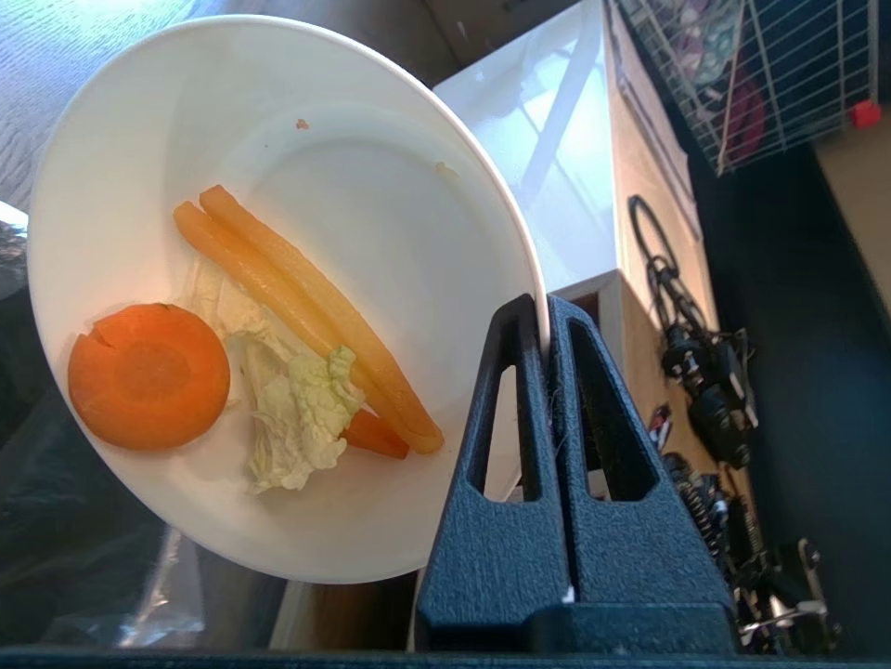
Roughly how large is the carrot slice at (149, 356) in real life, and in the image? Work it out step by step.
True span ≈ 3.6 cm
Opposite edges: (149, 304), (149, 450)
Apparent span = 450 - 304 = 146 px
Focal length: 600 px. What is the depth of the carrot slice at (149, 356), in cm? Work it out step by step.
Distance = focal length * true span / apparent span = 600 * 3.6 / 146 = 14.8 cm
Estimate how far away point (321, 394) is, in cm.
15.7
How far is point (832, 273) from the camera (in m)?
0.833
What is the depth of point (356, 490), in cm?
16.2
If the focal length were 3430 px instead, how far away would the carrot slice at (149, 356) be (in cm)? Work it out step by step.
Distance = focal length * true span / apparent span = 3430 * 3.6 / 146 = 84.6 cm
